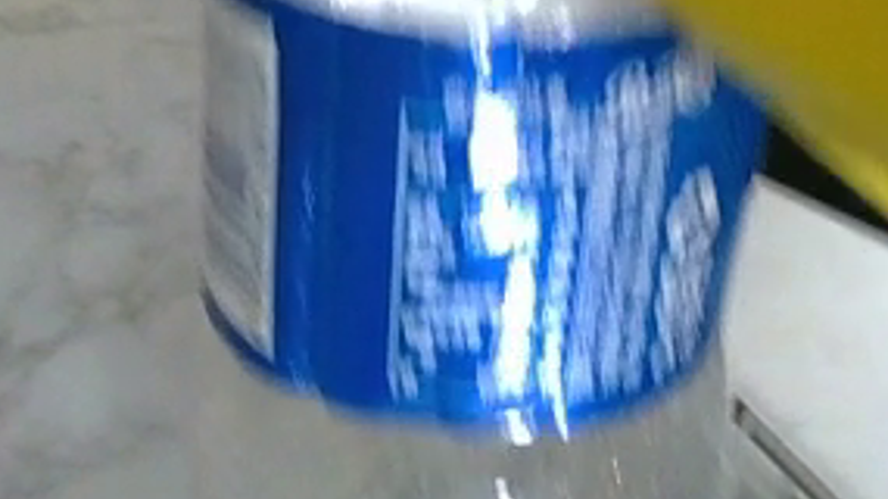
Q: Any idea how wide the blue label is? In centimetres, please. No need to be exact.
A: 5 cm
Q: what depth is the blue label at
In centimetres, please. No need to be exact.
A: 11 cm
